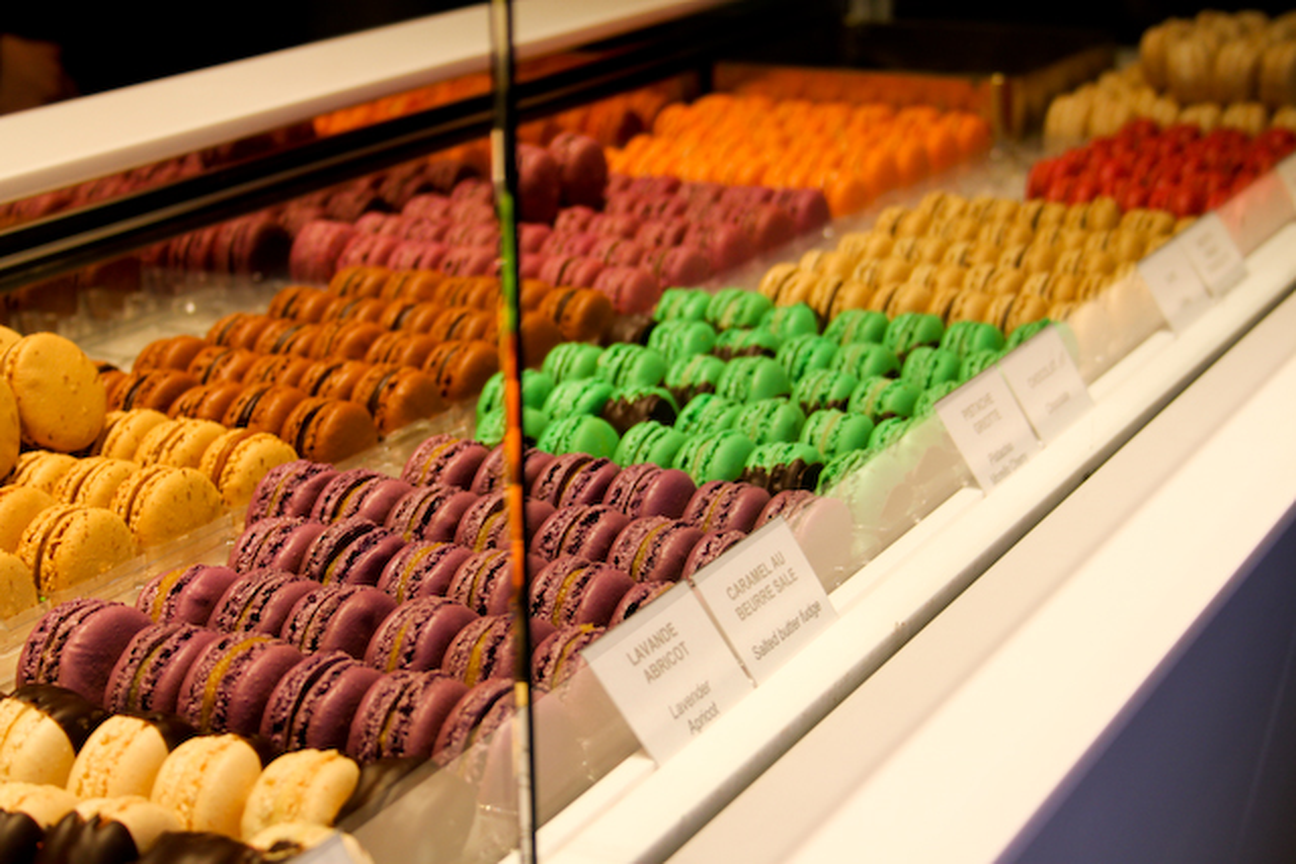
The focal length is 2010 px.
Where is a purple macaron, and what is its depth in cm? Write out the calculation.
Pixel: (79, 646)
Endpoints: (15, 678), (142, 614)
Size in the image = √((142 − 15)² + (678 − 614)²) = 142 px
True size ≈ 4.8 cm
Depth = focal length × true size / size in the image = 2010 × 4.8 / 142 = 67.9 cm
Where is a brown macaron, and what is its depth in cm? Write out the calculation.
Pixel: (329, 429)
Endpoints: (284, 427), (377, 432)
Size in the image = √((377 − 284)² + (432 − 427)²) = 93 px
True size ≈ 4.1 cm
Depth = focal length × true size / size in the image = 2010 × 4.1 / 93 = 88.6 cm
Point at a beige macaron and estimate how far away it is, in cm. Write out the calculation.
Pixel: (209, 782)
Endpoints: (175, 812), (250, 745)
Size in the image = √((250 − 175)² + (812 − 745)²) = 101 px
True size ≈ 2.9 cm
Depth = focal length × true size / size in the image = 2010 × 2.9 / 101 = 57.7 cm
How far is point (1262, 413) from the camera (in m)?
0.783
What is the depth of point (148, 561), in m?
0.790
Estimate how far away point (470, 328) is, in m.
1.002
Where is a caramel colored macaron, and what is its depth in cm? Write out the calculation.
Pixel: (73, 545)
Endpoints: (19, 557), (130, 533)
Size in the image = √((130 − 19)² + (557 − 533)²) = 114 px
True size ≈ 4.4 cm
Depth = focal length × true size / size in the image = 2010 × 4.4 / 114 = 77.6 cm
